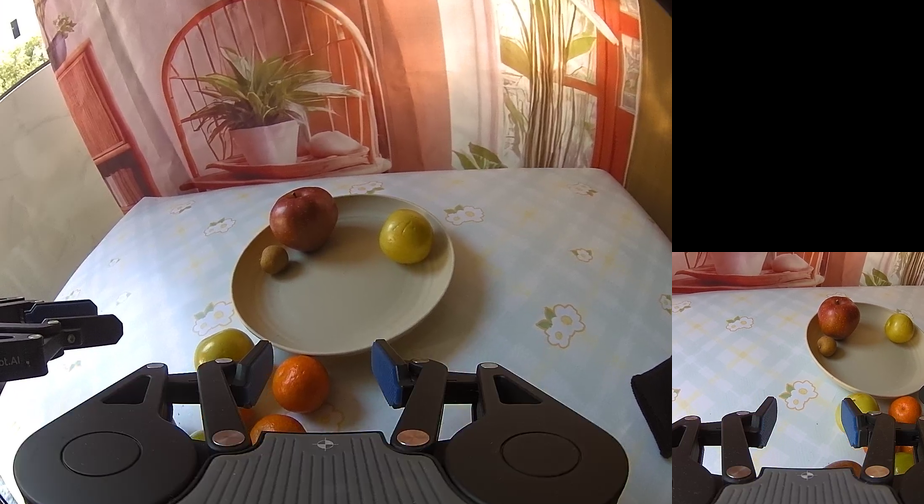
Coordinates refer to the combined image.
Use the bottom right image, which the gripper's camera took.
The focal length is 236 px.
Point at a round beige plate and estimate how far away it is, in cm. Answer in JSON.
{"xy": [875, 383], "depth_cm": 30.2}
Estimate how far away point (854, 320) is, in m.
0.326
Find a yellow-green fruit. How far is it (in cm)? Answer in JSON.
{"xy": [899, 327], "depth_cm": 34.1}
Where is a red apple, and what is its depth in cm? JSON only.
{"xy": [838, 317], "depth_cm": 31.7}
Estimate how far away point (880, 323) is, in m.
0.392
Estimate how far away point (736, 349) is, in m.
0.327
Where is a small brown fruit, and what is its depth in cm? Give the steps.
Location: (826, 345)
Opposite edges: (822, 337), (831, 356)
Size in pixels = sqrt((831 - 822)^2 + (356 - 337)^2) = 21 px
Real size: about 2.9 cm
Distance from the camera = focal length * real size / size in pixels = 236 * 2.9 / 21 = 32.6 cm
